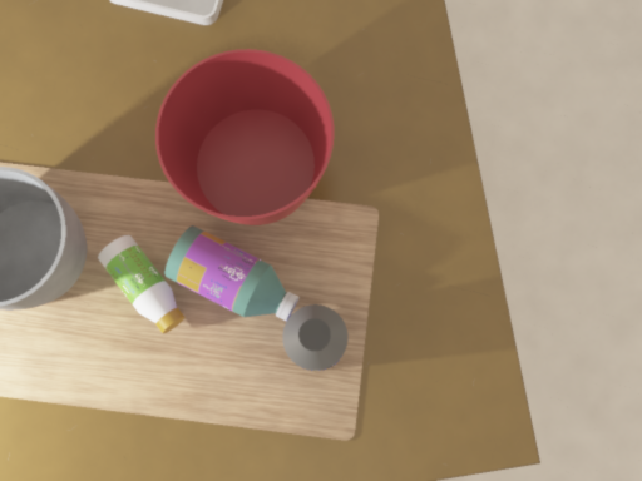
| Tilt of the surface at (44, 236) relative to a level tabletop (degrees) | 0° |
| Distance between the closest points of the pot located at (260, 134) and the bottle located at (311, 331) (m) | 0.096 meters |
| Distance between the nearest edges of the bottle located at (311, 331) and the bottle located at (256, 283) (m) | 0.006 meters |
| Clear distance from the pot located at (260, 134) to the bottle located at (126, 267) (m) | 0.086 meters |
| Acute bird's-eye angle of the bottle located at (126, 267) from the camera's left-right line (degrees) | 51° |
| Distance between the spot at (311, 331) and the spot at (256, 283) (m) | 0.116 meters |
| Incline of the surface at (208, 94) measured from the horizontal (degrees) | 81° |
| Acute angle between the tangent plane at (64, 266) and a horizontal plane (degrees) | 89° |
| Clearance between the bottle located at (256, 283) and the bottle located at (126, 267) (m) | 0.005 meters |
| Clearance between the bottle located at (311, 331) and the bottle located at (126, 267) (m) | 0.116 meters |
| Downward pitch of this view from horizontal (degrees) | 79° |
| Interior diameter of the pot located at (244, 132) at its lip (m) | 0.176 meters |
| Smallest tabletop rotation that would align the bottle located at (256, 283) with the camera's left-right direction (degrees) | 27° |
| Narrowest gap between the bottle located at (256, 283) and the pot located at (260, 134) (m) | 0.022 meters |
